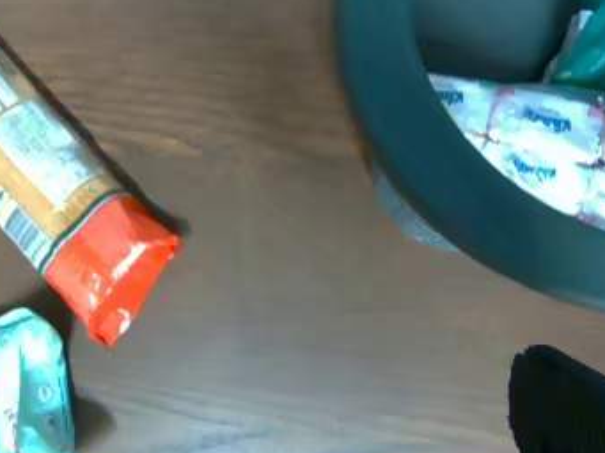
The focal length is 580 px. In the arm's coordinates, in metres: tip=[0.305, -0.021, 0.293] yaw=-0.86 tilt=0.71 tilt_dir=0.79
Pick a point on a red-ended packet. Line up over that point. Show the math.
Red-ended packet: pixel (86, 235)
Spot straight below the gripper: (261, 332)
Gap right in the picture ≈ -0.112 m
Gap up in the picture ≈ 0.060 m
Picture right, in the arm's axes = (cos(yaw), sin(yaw)) = (cos(-0.86), sin(-0.86)) = (0.652, -0.758)
Picture up, in the arm's axes = (-sin(yaw), cos(yaw)) = (0.758, 0.652)
Move = gap right × picture right + gap up × picture up = -0.112 × (0.652, -0.758) + 0.060 × (0.758, 0.652) = (-0.028, 0.124) m
Goal = tip + move = (0.305, -0.021) + (-0.028, 0.124) = (0.277, 0.103) m
Distance to move = √((-0.028)² + 0.124²) = 0.127 m
Lined up before the move (within 0.02 m)? 0.127 ≥ 0.02, so no
